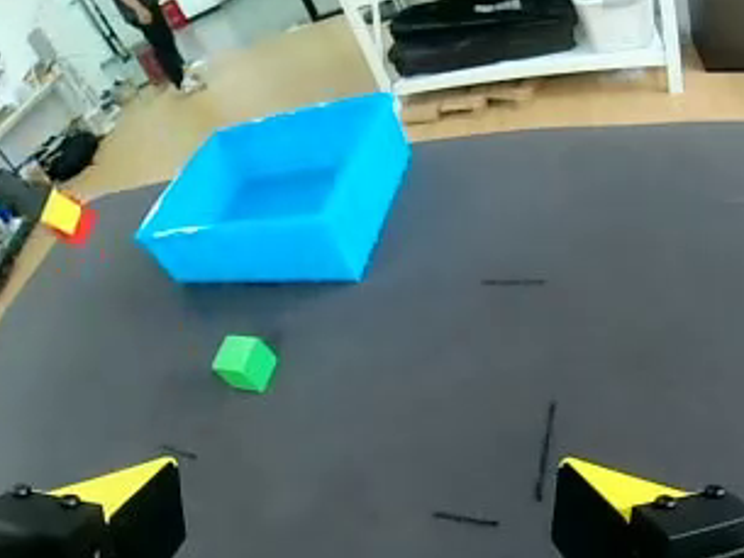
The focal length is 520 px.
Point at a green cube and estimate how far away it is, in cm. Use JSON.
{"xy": [245, 361], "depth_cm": 35.0}
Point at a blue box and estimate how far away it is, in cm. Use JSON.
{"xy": [279, 193], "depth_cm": 53.2}
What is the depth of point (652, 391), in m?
0.26
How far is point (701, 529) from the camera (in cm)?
6.3
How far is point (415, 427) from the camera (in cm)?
30.2
